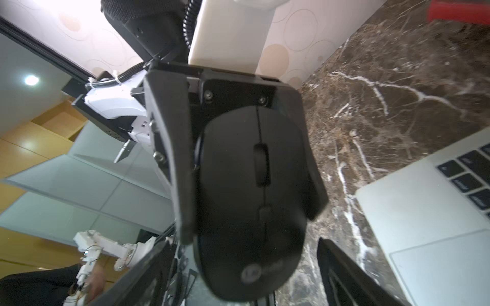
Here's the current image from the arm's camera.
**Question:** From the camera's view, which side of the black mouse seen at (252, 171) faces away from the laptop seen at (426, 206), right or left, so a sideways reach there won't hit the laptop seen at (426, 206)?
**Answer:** Left

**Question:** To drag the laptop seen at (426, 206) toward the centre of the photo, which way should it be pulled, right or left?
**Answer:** Left

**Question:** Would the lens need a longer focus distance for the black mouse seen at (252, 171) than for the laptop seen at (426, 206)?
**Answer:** No

